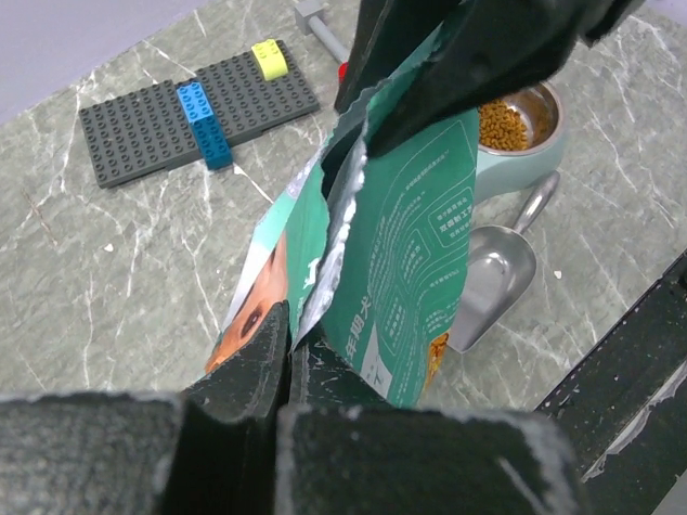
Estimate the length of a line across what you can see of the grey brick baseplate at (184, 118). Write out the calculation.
Actual size ≈ 28.4 cm
Edge pixels: (90, 151), (303, 77)
Size in the image = √((303 - 90)² + (151 - 77)²) = 225 px
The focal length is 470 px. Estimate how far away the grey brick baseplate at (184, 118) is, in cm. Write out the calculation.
Depth = focal length · actual size / size in the image = 470 · 28.4 / 225 = 59.3 cm
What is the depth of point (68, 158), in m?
0.599
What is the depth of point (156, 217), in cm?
55.5
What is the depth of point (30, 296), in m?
0.520
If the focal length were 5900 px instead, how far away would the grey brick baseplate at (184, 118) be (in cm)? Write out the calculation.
Depth = focal length · actual size / size in the image = 5900 · 28.4 / 225 = 744.7 cm
